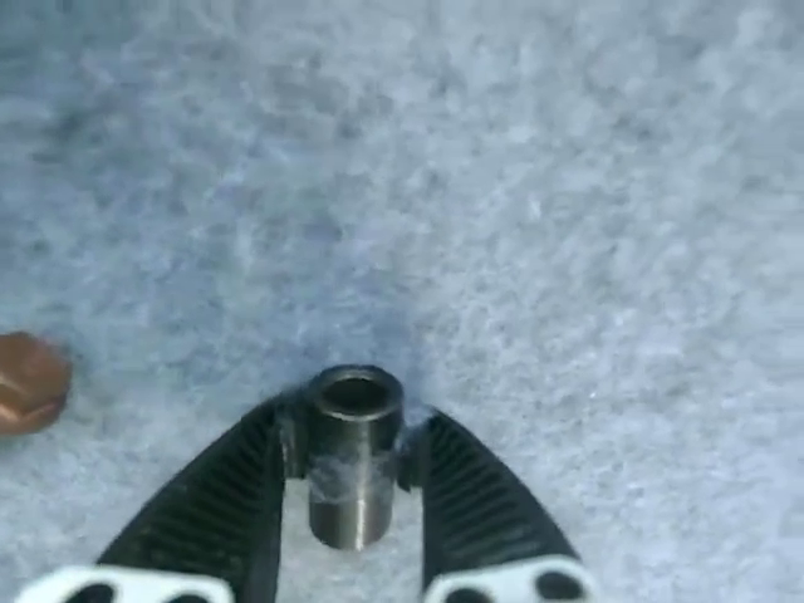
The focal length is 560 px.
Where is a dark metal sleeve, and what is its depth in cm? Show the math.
Position in the image: (353, 471)
Edges: (346, 548), (357, 366)
Apparent size = √((357 - 346)² + (548 - 366)²) = 182 px
Actual size ≈ 3.7 cm
Distance = focal length · actual size / apparent size = 560 · 3.7 / 182 = 11.4 cm
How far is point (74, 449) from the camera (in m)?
0.128
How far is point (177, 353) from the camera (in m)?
0.117
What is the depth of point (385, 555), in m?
0.145
